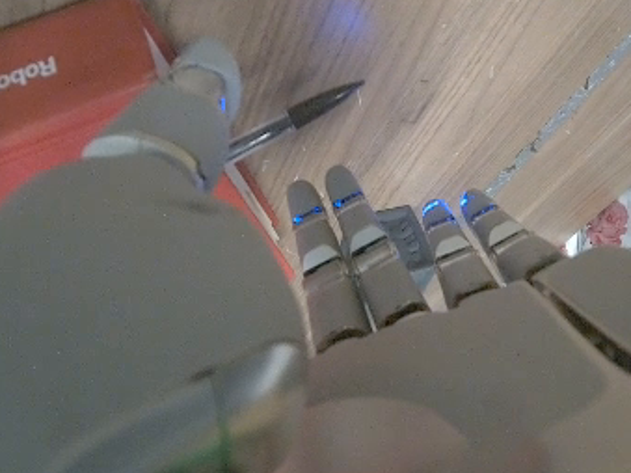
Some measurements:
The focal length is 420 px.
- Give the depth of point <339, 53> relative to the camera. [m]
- 0.199 m.
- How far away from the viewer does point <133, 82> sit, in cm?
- 14.2 cm.
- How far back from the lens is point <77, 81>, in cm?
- 14.6 cm.
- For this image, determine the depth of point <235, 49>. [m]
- 0.185 m.
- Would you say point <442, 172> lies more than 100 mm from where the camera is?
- Yes.
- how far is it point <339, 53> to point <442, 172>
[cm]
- 13.8 cm.
